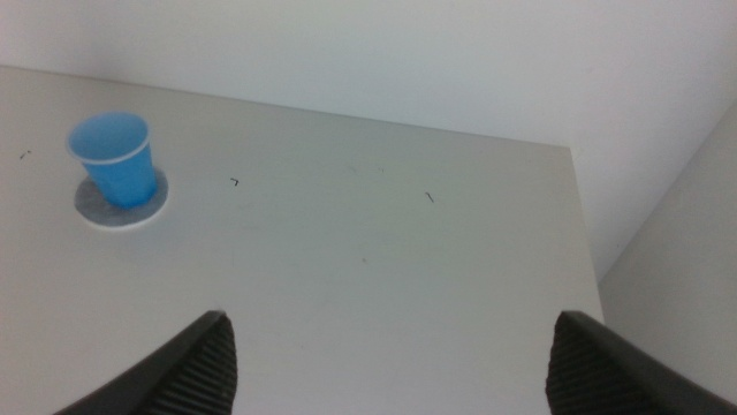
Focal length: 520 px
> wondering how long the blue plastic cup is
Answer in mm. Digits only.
91
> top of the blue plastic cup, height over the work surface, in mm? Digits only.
80
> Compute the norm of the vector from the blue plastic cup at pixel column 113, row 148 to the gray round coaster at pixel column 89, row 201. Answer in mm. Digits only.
76
